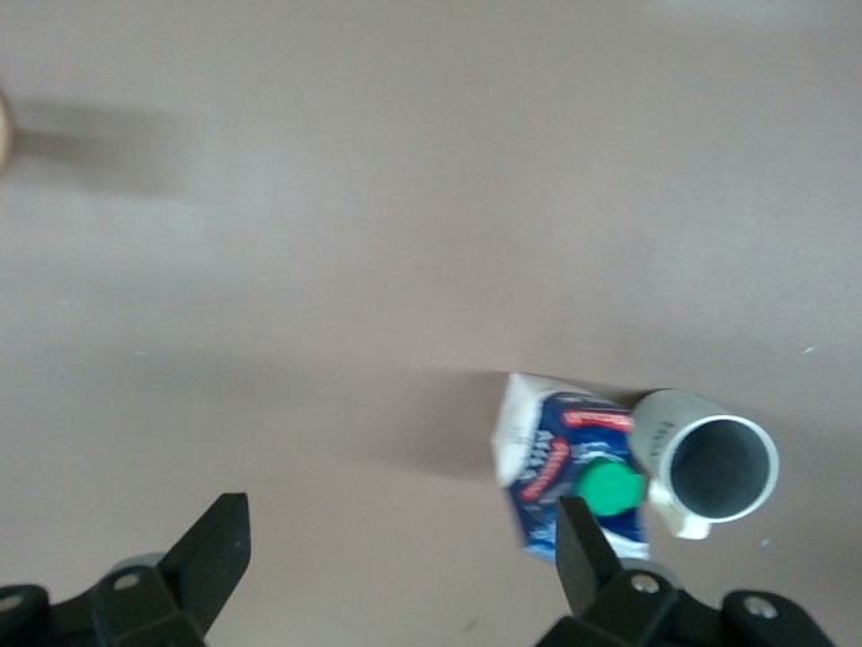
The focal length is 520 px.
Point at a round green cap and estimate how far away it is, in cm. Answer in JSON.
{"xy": [609, 485], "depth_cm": 28.4}
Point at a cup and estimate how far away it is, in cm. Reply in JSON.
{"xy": [719, 471], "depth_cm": 42.7}
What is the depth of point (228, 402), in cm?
49.7
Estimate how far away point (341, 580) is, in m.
0.512
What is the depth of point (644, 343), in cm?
47.0
